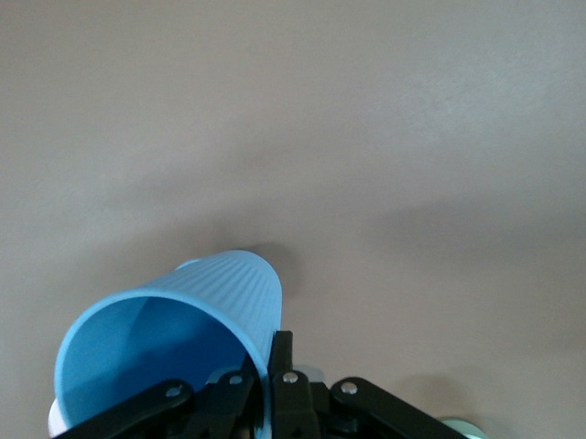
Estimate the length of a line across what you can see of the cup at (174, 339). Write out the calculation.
Real span ~ 7.2 cm
Endpoints: (66, 334), (271, 344)
Span in the image = sqrt((271 - 66)**2 + (344 - 334)**2) = 205 px
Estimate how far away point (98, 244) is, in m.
0.496
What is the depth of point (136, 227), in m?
0.484
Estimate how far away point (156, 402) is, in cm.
10.4
